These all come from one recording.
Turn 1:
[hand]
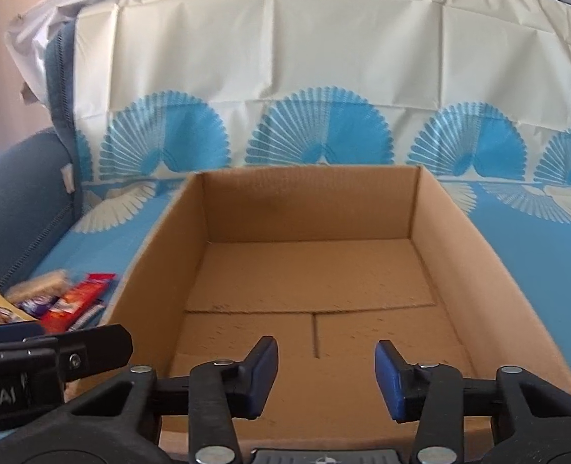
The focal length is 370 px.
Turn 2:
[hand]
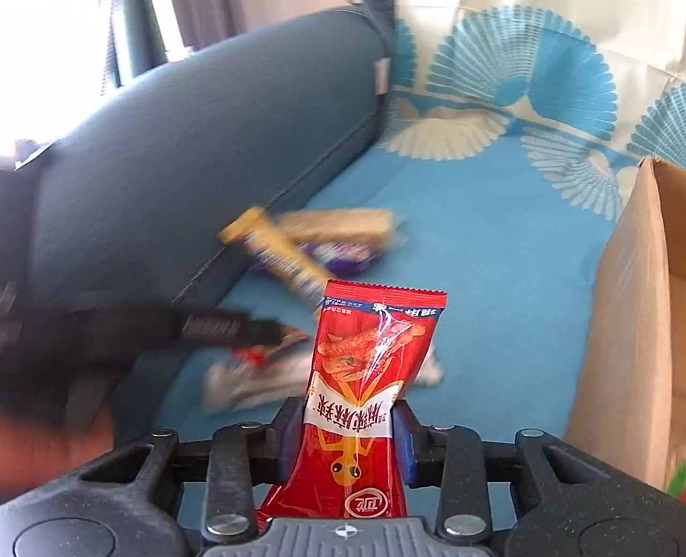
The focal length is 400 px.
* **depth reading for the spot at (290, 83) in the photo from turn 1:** 646 millimeters
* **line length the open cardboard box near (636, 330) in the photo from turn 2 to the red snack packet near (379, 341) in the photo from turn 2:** 133 millimeters
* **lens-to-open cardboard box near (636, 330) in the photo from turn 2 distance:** 160 millimeters
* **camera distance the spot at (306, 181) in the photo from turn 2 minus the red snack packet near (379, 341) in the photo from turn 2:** 274 millimeters
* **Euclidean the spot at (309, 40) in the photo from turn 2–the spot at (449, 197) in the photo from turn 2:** 253 millimeters
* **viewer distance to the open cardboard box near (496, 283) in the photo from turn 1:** 245 millimeters
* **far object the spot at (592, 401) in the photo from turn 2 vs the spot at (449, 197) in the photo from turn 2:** the spot at (449, 197) in the photo from turn 2
